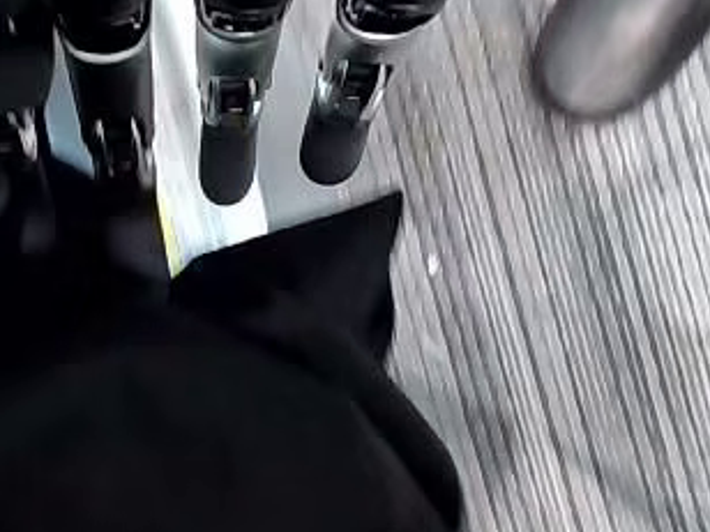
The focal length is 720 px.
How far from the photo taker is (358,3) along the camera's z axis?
0.13 m

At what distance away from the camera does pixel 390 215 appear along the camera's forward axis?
0.20 m

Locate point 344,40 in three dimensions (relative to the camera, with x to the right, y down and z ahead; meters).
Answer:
(-0.003, -0.041, 0.143)

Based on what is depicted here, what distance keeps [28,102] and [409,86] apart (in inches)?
13.51

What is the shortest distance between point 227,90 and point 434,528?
0.10 m

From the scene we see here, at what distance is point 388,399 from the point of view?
16.2 centimetres

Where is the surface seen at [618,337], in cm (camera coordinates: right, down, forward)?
(12.1, 3.6, 38.9)

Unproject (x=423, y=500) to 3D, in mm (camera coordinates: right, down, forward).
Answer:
(14, 48, 154)

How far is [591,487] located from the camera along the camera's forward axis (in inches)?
15.37

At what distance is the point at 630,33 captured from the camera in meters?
0.38

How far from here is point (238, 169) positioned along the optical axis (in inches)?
6.70

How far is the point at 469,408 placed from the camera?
39.7 cm

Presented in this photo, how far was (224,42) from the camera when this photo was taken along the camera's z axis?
13.4cm

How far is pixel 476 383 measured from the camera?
0.40 meters

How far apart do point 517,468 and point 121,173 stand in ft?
1.01
